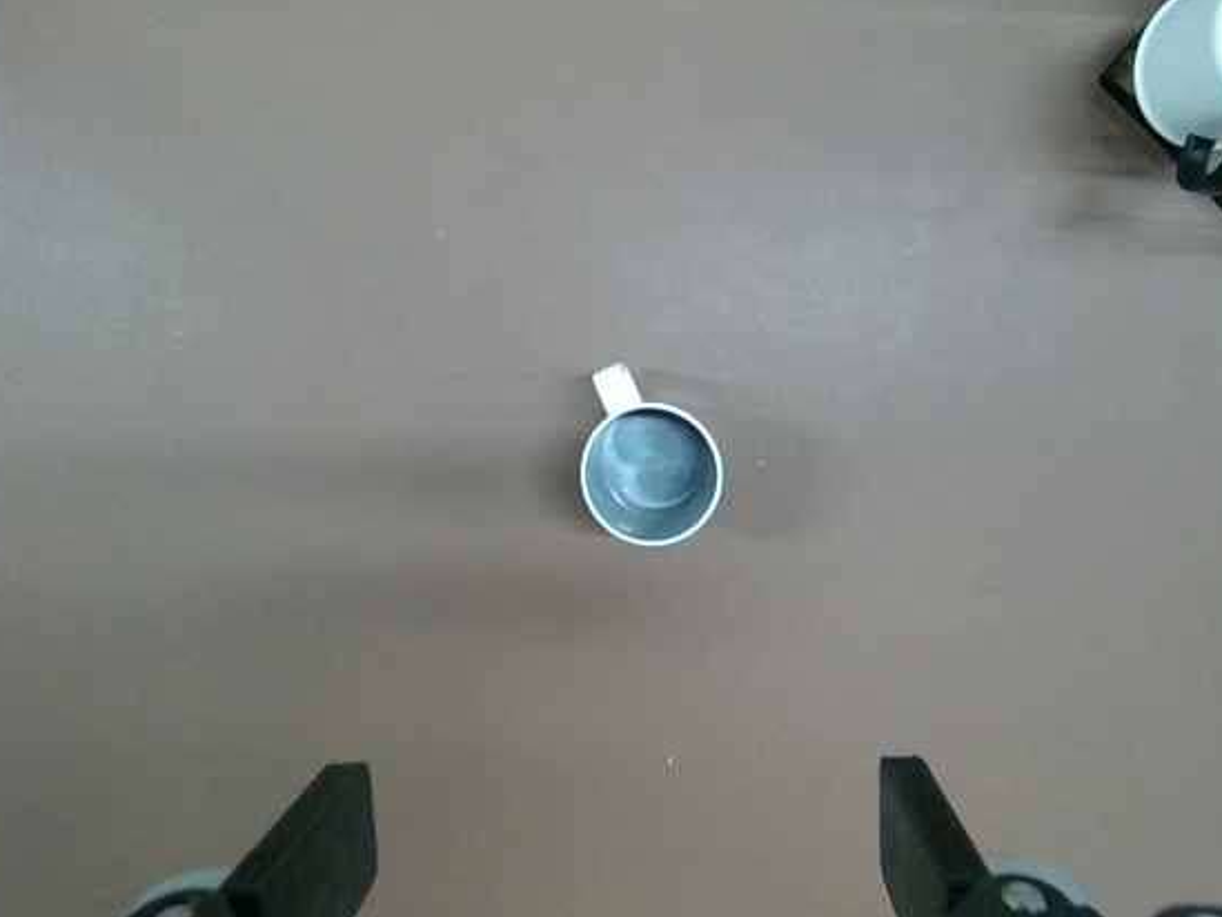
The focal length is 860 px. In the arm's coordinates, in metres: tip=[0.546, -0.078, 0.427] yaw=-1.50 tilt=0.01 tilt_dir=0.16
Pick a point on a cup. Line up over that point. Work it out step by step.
Cup: pixel (653, 477)
Where the gripper would land: (665, 482)
Offset right in the picture ~ -0.009 m
Offset up in the picture ~ 0.004 m
Picture right, in the arm's axes = (cos(yaw), sin(yaw)) = (cos(-1.50), sin(-1.50)) = (0.071, -0.997)
Picture up, in the arm's axes = (-sin(yaw), cos(yaw)) = (0.997, 0.071)
Move = offset right * picture right + offset up * picture up = -0.009 * (0.071, -0.997) + 0.004 * (0.997, 0.071) = (0.003, 0.009) m
Target = tip + move = (0.546, -0.078) + (0.003, 0.009) = (0.549, -0.069) m
Distance to move = sqrt(0.003**2 + 0.009**2) = 0.009 m
Lined up before the move (within 0.02 m)? 0.009 < 0.02, so yes
